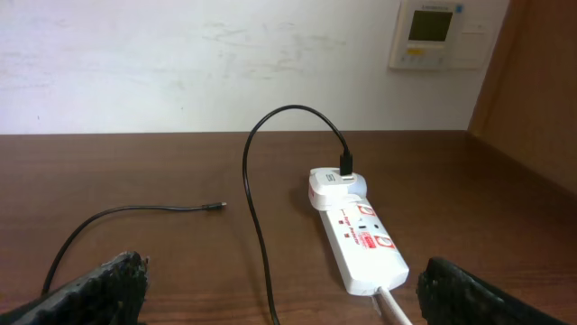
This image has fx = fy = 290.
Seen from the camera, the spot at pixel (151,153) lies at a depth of 0.52 m.
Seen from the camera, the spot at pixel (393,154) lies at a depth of 0.57 m.
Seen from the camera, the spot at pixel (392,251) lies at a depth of 0.31 m.
